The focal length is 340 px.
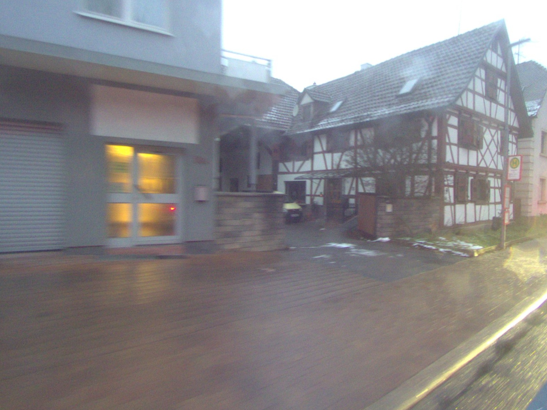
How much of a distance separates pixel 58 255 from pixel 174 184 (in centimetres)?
240

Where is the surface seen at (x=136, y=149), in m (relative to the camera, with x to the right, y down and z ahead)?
(-2.74, -1.08, 7.04)

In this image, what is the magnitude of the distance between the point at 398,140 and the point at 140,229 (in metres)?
9.18

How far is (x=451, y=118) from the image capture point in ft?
42.2

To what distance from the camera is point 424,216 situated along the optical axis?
40.0ft

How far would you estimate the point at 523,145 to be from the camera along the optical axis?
18157 millimetres

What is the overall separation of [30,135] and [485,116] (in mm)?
15784

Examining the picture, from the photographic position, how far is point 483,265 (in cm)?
763

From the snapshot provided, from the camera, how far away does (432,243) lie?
387 inches

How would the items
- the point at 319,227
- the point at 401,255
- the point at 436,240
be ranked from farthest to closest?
the point at 319,227
the point at 436,240
the point at 401,255

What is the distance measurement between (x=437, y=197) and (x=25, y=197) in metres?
12.0

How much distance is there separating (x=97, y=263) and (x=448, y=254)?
819 cm

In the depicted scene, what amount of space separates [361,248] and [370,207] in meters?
3.22

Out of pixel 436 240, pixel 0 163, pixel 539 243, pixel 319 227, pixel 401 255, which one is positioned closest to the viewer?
pixel 0 163

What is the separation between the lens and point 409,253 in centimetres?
873

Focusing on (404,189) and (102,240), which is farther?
(404,189)

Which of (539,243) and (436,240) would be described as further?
(539,243)

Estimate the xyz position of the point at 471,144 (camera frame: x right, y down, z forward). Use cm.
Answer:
(811, -237, 1370)

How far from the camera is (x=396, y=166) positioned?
1193 centimetres

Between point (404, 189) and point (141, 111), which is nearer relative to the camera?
point (141, 111)

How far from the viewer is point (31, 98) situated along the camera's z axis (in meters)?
6.08

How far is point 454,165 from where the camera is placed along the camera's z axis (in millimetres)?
13033

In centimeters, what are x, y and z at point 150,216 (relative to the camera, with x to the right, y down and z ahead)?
(-253, 23, 724)
